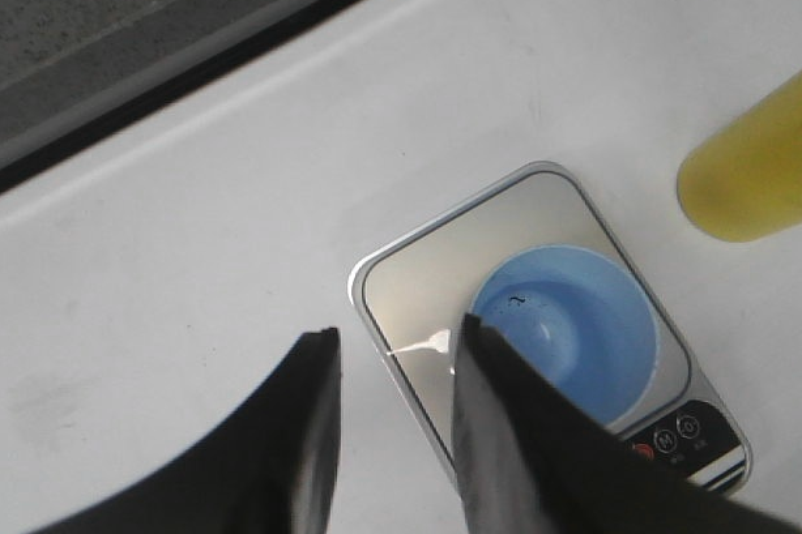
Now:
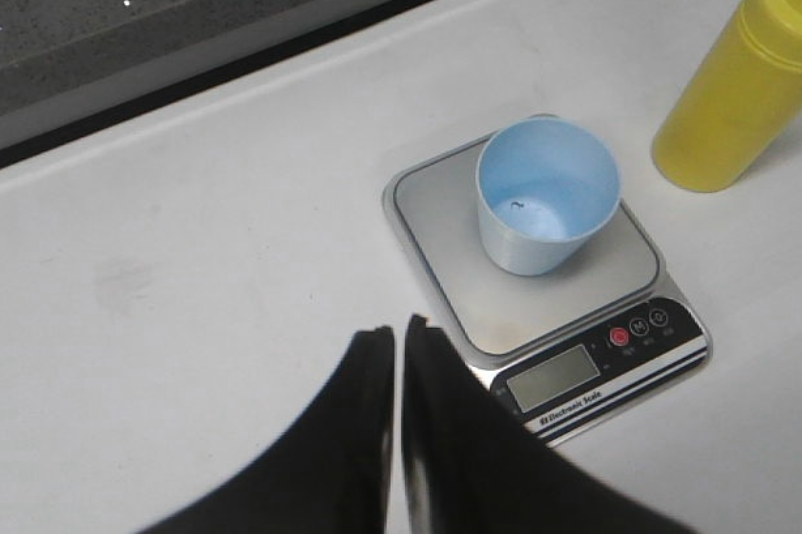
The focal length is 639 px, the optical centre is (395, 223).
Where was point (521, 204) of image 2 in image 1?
[522, 299]
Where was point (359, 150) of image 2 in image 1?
[316, 207]
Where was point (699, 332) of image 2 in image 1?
[736, 442]
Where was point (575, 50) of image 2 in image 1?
[580, 47]
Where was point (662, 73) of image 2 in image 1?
[692, 75]
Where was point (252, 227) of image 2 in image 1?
[192, 321]
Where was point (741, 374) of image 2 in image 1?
[781, 474]
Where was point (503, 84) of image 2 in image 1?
[491, 102]
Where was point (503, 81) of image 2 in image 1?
[491, 98]
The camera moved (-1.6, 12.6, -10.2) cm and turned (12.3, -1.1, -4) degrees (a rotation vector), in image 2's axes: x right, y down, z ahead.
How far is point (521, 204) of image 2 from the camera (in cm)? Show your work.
In image 1: (522, 299)
Lens distortion: small
Corrected for the turn = (522, 299) rotated by (-12.3, 1.1, 4) degrees = (531, 454)
Shift in y = 454 - 204 = 250 px
Pixels from centre = 454 - 223 = 231 px
Depth = (focal length * move down - pixels from centre * move ahead) / shift = (639 * 12.6 - 231 * (-10.2)) / 250 = (8051.4 - (-2356.2)) / 250 = 10407.6 / 250 = 41.6 cm
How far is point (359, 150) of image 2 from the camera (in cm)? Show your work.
In image 1: (316, 207)
Lens distortion: small
Corrected for the turn = (316, 207) rotated by (-12.3, 1.1, 4) degrees = (324, 340)
Shift in y = 340 - 150 = 190 px
Pixels from centre = 340 - 223 = 117 px
Depth = (focal length * move down - pixels from centre * move ahead) / shift = (639 * 12.6 - 117 * (-10.2)) / 190 = (8051.4 - (-1193.4)) / 190 = 9244.8 / 190 = 48.7 cm
